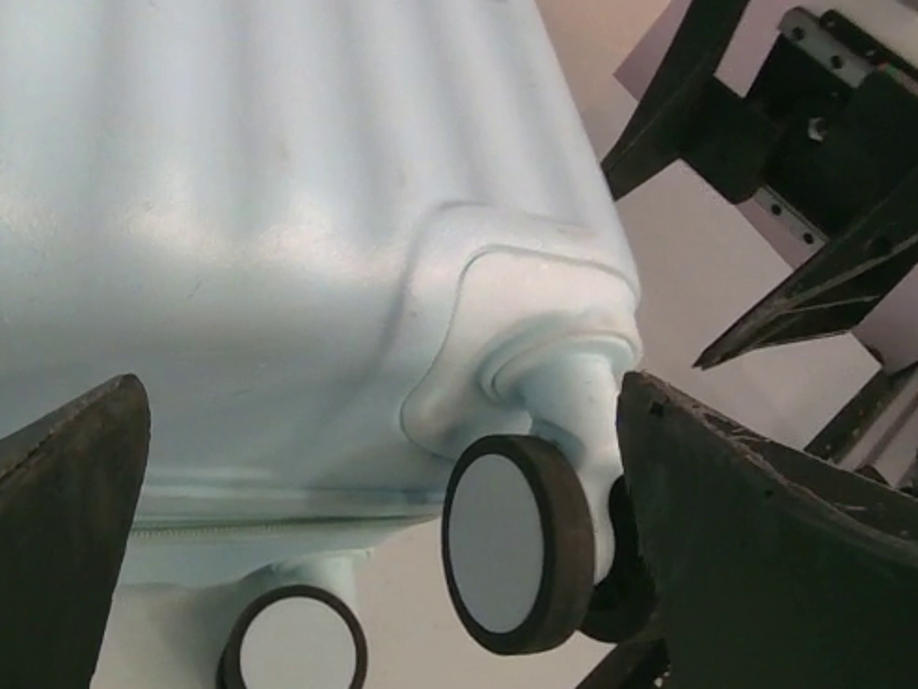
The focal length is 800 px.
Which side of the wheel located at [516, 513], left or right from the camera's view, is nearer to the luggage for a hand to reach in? left
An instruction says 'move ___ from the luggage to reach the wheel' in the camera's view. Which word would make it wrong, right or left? left
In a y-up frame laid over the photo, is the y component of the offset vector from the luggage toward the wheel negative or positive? negative
